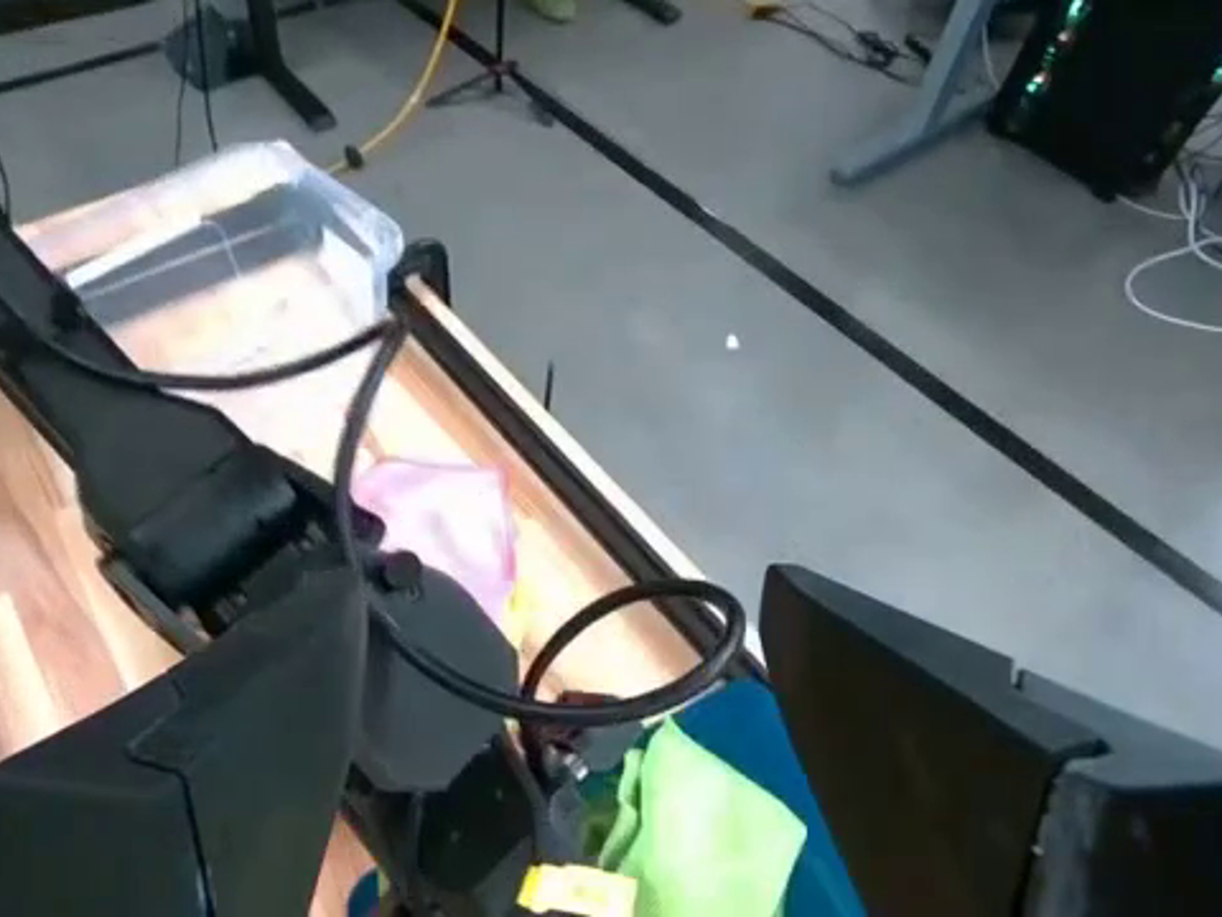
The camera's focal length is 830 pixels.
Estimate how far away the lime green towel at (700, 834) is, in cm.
41.3
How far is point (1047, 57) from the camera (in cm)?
231.3
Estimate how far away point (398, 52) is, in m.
2.889
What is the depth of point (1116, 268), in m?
2.158
